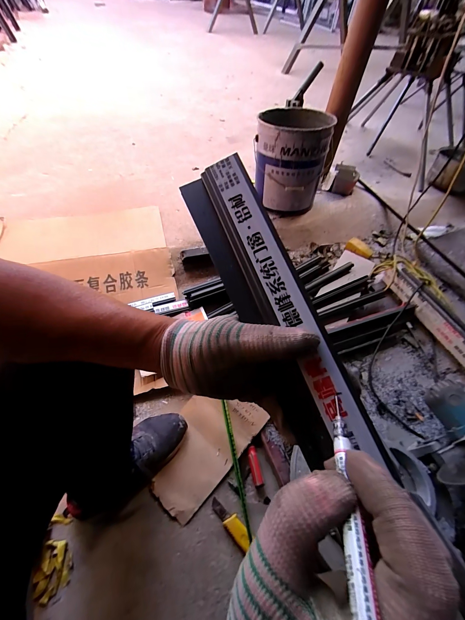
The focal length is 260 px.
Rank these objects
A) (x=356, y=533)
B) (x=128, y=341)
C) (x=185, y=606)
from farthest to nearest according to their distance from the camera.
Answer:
(x=185, y=606) → (x=128, y=341) → (x=356, y=533)

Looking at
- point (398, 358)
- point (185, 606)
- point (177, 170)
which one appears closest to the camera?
point (185, 606)

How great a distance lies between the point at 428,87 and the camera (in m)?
1.32

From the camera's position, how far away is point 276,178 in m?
1.01

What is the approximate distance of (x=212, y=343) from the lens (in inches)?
8.05

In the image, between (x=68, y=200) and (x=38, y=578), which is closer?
(x=38, y=578)

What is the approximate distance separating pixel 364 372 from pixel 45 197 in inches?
55.80

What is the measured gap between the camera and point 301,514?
0.421 feet

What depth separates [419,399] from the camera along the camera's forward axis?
2.500 feet

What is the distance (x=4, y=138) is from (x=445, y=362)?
7.323 ft

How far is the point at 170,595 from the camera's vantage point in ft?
1.70

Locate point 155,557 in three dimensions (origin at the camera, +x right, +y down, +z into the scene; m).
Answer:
(-0.160, 0.516, 0.549)

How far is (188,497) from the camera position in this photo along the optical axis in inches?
23.62

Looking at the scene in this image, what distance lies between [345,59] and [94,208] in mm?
1163

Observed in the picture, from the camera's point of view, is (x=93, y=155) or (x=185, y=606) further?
(x=93, y=155)

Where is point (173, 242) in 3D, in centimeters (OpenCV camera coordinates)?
(-22.7, -26.1, 101.2)

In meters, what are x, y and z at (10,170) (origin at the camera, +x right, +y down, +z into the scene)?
(-1.073, -0.677, 1.273)

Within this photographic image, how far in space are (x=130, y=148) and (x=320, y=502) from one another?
69.52 inches

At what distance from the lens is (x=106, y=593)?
0.51 meters

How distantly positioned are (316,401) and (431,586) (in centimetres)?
10.6

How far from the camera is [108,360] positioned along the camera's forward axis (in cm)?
26.2

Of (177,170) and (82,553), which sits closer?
(82,553)

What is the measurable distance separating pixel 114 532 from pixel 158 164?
1.48 m
